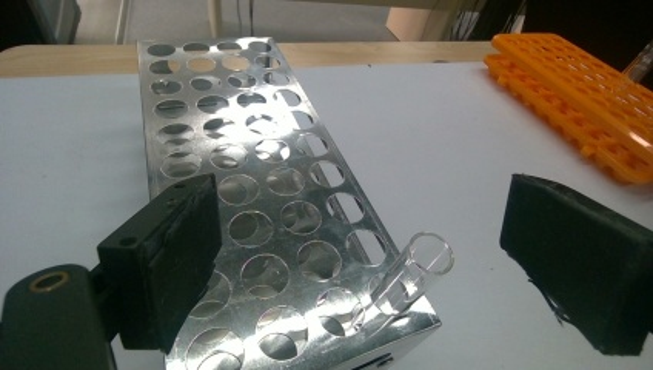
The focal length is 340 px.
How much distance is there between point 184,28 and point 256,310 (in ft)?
6.663

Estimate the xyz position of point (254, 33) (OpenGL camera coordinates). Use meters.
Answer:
(-0.399, 0.848, -1.858)

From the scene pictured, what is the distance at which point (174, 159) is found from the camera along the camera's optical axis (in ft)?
0.556

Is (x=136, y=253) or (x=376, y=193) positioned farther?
(x=376, y=193)

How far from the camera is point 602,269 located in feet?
0.225

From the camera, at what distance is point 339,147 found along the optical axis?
309 mm

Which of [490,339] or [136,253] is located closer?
[136,253]

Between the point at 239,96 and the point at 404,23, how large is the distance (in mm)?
2090

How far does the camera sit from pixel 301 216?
158mm

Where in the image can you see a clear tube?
(408, 273)

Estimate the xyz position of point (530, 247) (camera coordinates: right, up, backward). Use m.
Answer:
(0.054, -0.016, -0.087)

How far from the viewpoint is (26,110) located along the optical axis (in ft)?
0.908

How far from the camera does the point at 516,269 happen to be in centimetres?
25.0

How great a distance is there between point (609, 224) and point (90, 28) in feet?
6.995

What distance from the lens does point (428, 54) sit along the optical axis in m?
0.516

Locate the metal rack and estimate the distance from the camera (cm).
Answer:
[233,154], 17.7 cm

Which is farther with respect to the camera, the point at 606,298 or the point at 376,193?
the point at 376,193

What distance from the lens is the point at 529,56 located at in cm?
40.9

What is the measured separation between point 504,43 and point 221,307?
461 millimetres
